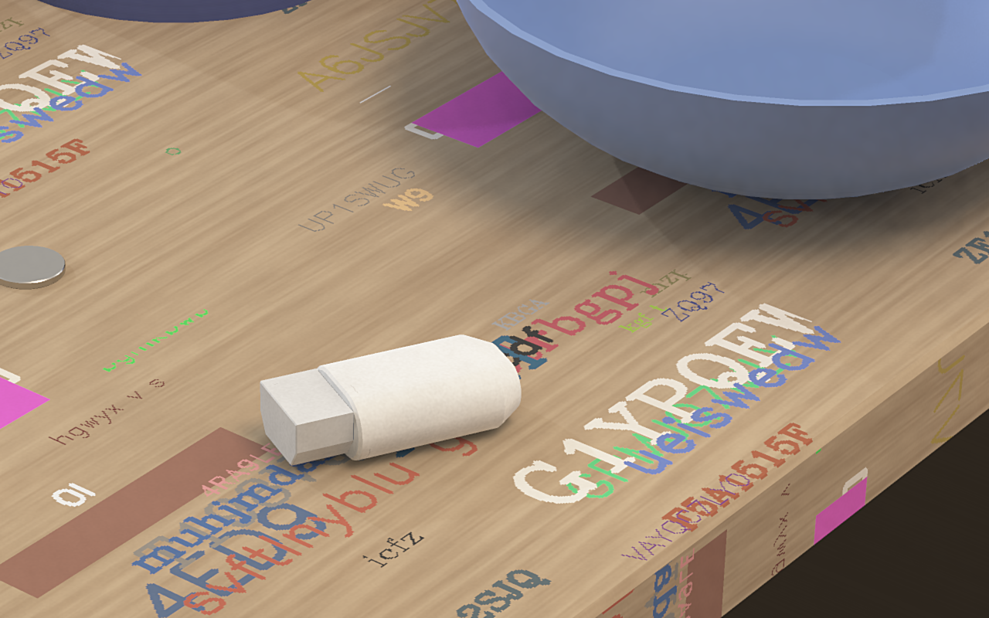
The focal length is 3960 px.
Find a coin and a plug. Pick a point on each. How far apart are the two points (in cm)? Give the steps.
Coin: at (30, 267), depth ≈ 94.3 cm
Plug: at (390, 400), depth ≈ 87.0 cm
Offset across the image ≈ 9.3 cm
Depth offset = 94.3 - 87.0 = 7.3 cm
Straight-line distance = √(offset across the image² + depth offset²) = √(9.3² + 7.3²) = 11.8 cm
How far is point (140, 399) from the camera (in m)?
0.896
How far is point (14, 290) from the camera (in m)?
0.938
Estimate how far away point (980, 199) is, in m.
0.989
